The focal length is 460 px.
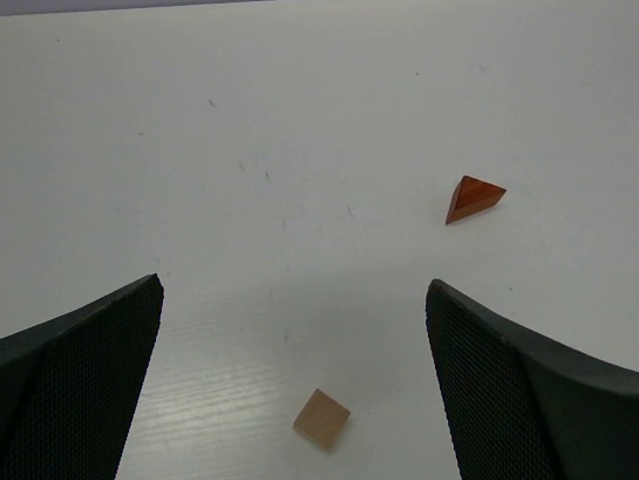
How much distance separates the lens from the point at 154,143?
452 millimetres

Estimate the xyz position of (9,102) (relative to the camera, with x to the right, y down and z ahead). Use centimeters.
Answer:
(-32.0, -14.2, 45.9)

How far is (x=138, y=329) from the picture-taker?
13.1 cm

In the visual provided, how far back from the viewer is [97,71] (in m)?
0.488

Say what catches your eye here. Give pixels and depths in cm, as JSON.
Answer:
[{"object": "cube", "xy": [321, 418], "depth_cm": 32.8}, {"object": "wedge", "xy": [475, 197], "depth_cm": 42.5}]

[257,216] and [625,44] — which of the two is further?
[625,44]

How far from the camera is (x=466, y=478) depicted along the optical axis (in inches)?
4.40

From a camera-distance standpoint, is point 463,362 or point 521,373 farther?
point 463,362

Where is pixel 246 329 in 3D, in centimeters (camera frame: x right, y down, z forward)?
(-6.0, 7.3, 37.9)

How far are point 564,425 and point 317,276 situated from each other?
339mm

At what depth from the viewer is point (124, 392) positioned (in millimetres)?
121

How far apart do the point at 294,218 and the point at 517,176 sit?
237 mm

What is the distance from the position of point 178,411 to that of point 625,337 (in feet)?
1.257

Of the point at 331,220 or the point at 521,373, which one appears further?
the point at 331,220

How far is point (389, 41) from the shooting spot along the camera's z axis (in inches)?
21.56

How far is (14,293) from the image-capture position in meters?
0.373

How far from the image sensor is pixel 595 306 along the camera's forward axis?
41.8 cm

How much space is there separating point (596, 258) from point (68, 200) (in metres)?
0.500
